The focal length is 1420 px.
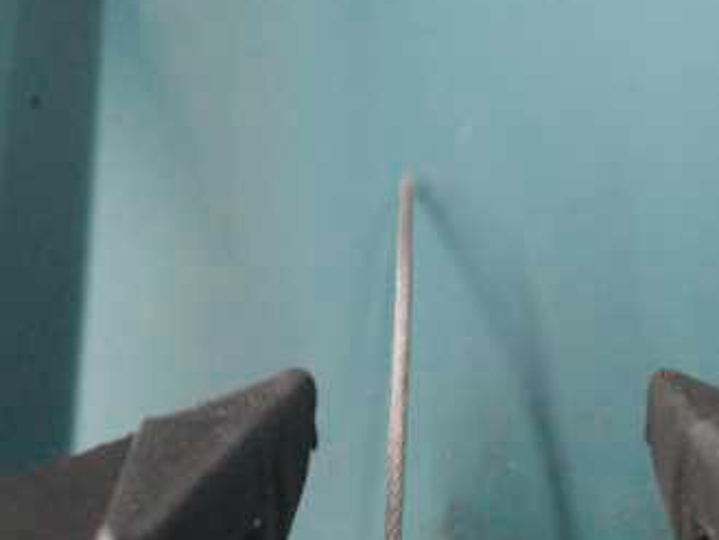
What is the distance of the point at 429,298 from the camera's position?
0.204m

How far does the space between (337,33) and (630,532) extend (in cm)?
8.8

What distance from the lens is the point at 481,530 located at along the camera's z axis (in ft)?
0.627

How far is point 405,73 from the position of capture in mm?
217

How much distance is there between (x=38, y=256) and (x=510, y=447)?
7.5 cm

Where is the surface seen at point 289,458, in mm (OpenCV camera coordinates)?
(-7, 20, 149)

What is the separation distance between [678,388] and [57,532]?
66 millimetres

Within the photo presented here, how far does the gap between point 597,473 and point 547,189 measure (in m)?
0.043

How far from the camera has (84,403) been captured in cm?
20.5

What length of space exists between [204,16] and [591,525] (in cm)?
9.8

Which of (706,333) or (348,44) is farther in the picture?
(348,44)

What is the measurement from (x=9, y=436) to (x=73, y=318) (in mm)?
19

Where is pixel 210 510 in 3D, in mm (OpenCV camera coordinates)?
(-12, 20, 118)

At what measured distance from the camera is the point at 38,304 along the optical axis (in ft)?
0.694

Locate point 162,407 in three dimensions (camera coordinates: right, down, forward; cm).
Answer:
(-2.8, 2.0, 20.3)

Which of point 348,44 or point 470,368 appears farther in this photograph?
point 348,44

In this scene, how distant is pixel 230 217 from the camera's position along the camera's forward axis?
0.697 feet

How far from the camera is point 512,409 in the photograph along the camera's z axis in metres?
0.197

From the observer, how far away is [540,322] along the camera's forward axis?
0.657 feet

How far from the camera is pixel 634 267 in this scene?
20.1 cm
